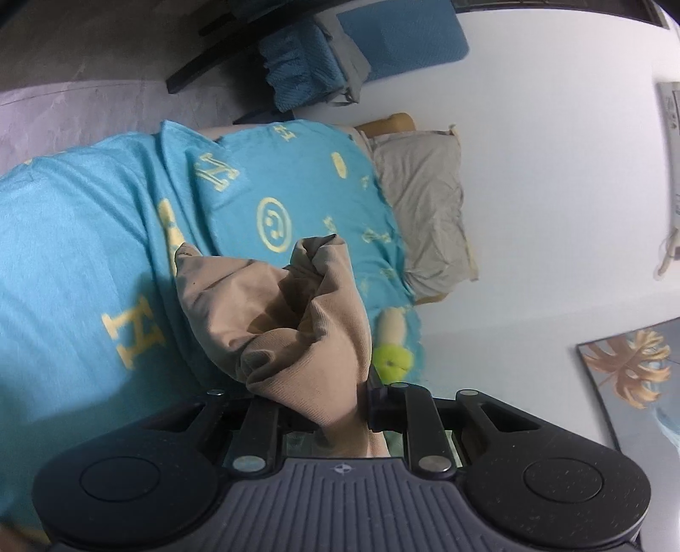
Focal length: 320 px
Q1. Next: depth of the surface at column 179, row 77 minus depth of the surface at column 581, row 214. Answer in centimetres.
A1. Around -50.9 cm

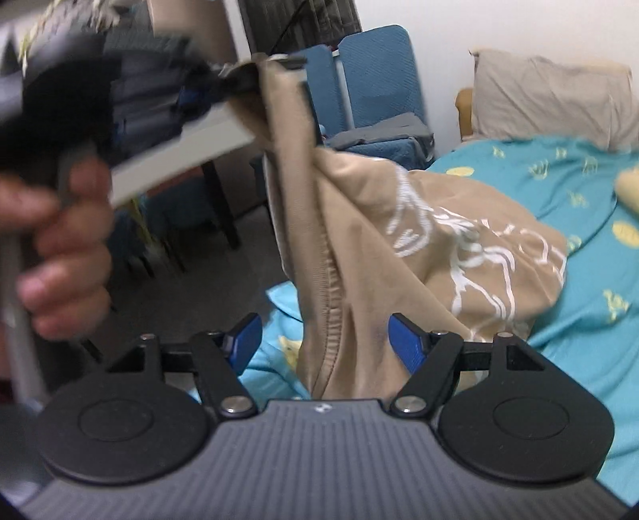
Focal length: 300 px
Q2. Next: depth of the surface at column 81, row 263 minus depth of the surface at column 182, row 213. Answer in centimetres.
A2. Around -129.7 cm

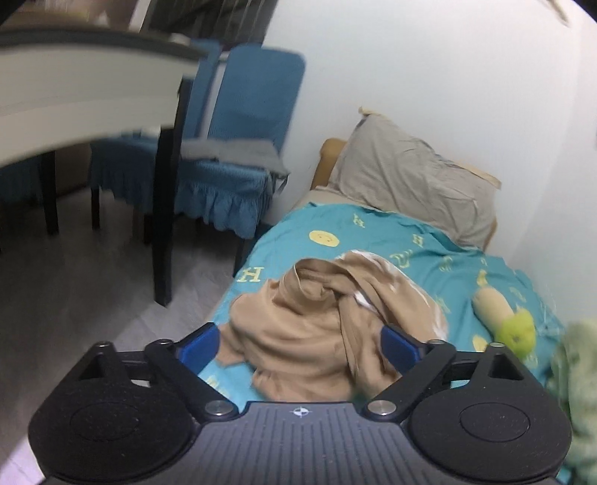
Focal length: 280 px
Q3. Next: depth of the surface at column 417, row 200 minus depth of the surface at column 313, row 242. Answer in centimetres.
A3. Around 31.8 cm

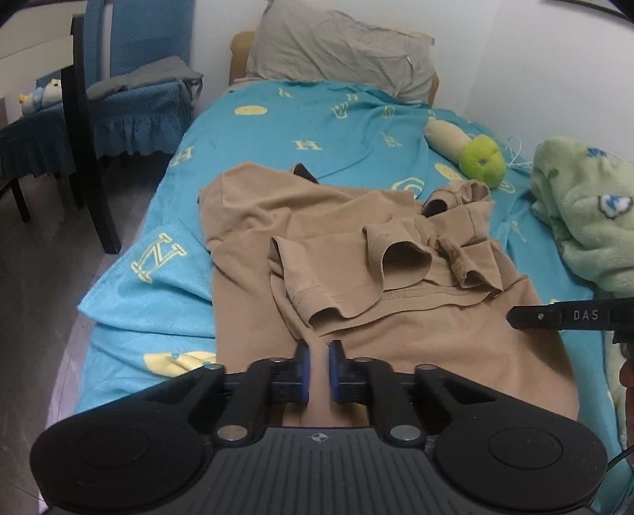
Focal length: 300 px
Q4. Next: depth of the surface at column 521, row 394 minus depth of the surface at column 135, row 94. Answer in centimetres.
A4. Around -45.8 cm

